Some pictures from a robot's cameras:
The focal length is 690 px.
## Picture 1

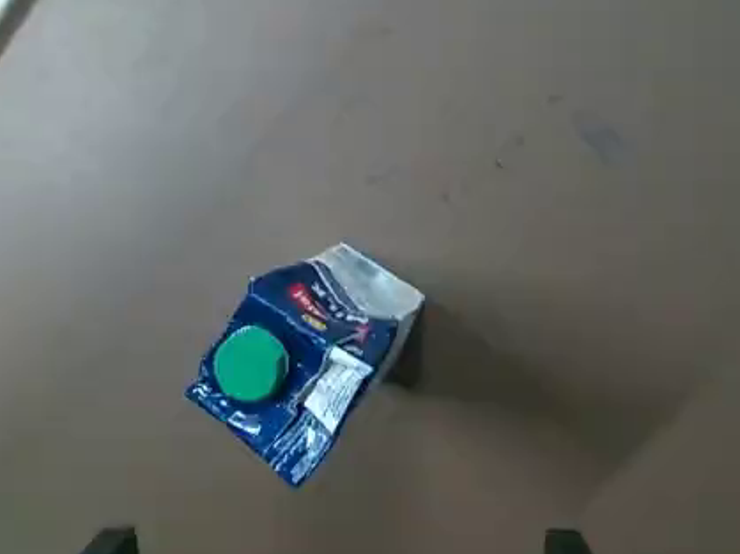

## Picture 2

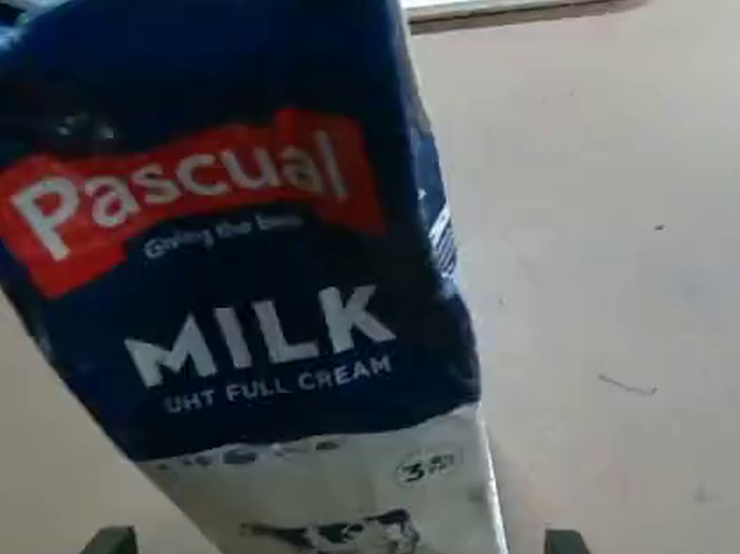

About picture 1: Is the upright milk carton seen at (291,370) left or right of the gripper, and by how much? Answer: 1.4 inches to the left
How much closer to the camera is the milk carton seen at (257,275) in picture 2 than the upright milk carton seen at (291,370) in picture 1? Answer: 8.2 inches
